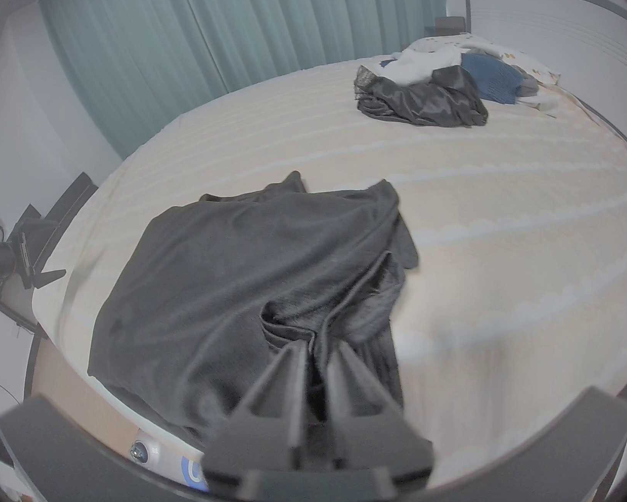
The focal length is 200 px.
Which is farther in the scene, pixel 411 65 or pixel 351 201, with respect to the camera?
pixel 411 65

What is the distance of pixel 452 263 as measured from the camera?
127mm

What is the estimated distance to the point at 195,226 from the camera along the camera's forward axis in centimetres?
17.0

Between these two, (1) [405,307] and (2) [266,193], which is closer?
(1) [405,307]

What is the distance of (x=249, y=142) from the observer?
0.332 metres

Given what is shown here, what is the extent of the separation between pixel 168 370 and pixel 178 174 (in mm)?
381

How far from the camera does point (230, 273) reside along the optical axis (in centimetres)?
13.6

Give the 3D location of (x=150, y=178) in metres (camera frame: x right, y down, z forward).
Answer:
(-0.415, -0.179, 0.395)

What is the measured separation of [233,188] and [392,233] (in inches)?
8.34

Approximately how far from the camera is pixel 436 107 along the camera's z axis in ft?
0.707

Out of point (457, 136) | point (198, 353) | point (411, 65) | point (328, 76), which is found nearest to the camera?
point (198, 353)

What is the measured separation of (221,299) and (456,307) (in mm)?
154

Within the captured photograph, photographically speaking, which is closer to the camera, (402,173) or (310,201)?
(310,201)

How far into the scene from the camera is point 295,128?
12.50 inches

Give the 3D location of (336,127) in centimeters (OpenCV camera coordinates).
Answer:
(3.7, -19.5, 28.3)

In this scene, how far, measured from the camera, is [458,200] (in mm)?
156

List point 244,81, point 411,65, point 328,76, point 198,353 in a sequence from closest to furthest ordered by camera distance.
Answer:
point 198,353
point 411,65
point 328,76
point 244,81

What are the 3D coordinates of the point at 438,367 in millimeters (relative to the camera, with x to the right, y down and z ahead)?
(72, 68, 95)

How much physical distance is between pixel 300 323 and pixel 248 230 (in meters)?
0.085

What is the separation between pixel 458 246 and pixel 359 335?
0.104 meters

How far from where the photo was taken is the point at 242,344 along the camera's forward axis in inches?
4.35

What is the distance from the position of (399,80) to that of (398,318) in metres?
0.366

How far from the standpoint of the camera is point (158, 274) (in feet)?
0.496
